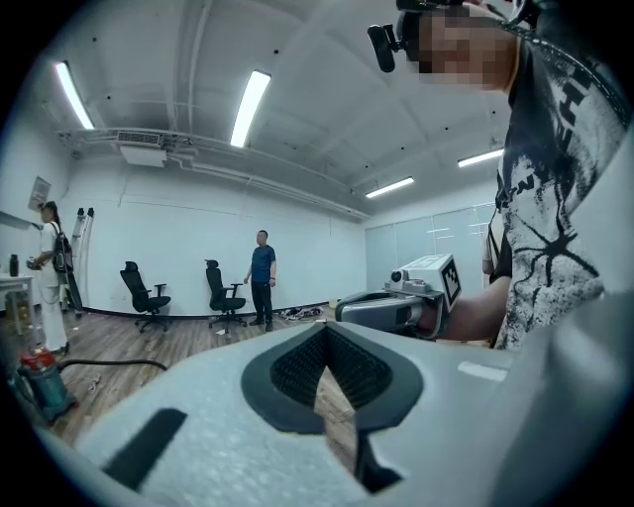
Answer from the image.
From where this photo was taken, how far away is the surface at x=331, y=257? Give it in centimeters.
Roughly 427.2 cm from the viewpoint.
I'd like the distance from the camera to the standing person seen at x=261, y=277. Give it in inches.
Looks like 93.1 in.
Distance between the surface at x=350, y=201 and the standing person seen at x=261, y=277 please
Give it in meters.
My estimate is 3.481 m.
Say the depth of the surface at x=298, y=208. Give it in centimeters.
376.6 cm or so.
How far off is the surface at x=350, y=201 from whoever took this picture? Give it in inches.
Roughly 177.5 in from the viewpoint.
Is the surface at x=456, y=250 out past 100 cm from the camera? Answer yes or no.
Yes.
